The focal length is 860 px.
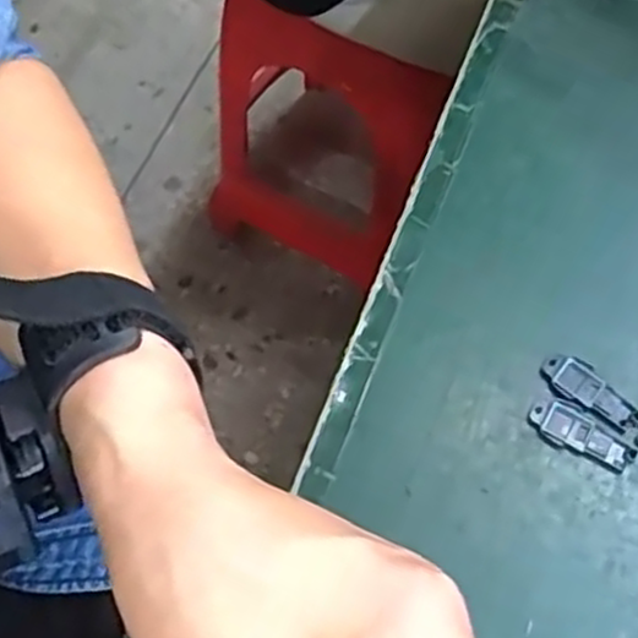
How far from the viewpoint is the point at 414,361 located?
0.334m

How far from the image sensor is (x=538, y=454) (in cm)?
31.4

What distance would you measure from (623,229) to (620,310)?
41 mm

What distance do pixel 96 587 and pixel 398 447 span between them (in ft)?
0.575

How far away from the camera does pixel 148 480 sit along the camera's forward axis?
221mm

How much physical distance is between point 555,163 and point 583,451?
0.136 meters

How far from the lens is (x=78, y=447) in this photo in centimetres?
23.5

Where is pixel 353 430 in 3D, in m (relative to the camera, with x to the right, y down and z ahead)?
(0.013, 0.041, 0.321)

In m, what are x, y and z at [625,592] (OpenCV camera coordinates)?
(0.105, 0.093, 0.293)

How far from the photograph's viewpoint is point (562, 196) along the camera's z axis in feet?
1.211

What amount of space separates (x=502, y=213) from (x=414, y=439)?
0.365 feet

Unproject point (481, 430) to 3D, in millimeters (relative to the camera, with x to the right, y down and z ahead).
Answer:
(61, 41, 319)

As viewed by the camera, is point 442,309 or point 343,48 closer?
point 442,309

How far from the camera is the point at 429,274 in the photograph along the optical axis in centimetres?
35.2

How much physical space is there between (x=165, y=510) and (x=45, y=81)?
0.672 feet

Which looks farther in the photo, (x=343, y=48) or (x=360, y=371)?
(x=343, y=48)

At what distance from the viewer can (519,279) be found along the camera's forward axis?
1.147 ft

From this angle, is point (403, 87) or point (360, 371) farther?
point (403, 87)

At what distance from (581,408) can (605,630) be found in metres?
0.078

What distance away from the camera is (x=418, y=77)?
0.792 metres

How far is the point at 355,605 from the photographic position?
0.201 metres
